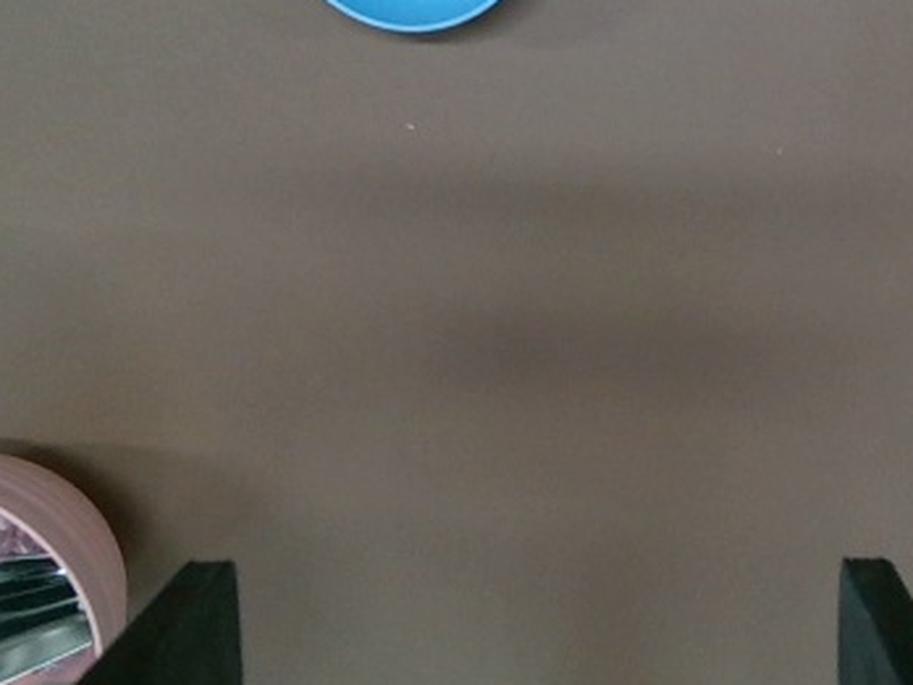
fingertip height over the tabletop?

Around 417 millimetres

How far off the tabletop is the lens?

Around 564 millimetres

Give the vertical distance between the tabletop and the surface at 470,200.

Around 0 millimetres

